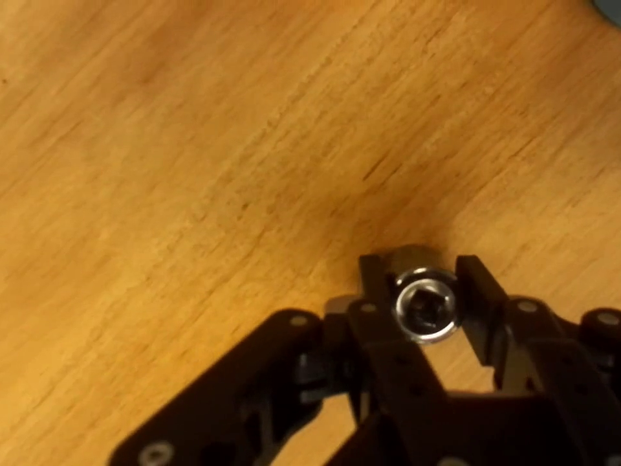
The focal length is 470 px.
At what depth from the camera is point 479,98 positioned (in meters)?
0.157

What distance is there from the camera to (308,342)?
0.112 m

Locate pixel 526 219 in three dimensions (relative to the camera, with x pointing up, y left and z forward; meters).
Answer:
(0.005, -0.078, 0.166)

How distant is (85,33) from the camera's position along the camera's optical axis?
0.152 metres

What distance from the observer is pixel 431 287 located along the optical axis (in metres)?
0.150

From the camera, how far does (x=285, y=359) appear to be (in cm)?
10.5

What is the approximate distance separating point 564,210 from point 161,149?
0.466ft

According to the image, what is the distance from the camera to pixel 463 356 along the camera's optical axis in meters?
0.180

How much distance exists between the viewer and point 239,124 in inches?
6.24

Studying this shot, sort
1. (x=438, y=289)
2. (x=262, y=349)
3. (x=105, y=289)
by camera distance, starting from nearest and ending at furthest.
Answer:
(x=262, y=349)
(x=438, y=289)
(x=105, y=289)

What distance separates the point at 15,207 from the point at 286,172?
0.091m

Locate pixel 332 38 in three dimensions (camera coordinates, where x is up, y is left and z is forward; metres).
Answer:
(0.062, -0.007, 0.152)

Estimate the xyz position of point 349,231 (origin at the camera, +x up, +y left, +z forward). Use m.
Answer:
(0.001, -0.014, 0.167)

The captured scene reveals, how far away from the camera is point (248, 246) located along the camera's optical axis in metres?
0.168

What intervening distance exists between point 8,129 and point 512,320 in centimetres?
16.4

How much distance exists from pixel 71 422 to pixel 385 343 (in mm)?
142

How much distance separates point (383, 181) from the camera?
163 millimetres

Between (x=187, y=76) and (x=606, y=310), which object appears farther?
(x=187, y=76)

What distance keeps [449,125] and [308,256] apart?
6.7 centimetres

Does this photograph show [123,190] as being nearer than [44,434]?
Yes

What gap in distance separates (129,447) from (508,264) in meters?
0.138

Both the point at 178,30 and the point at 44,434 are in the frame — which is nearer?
the point at 178,30

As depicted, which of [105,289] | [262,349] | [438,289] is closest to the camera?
[262,349]
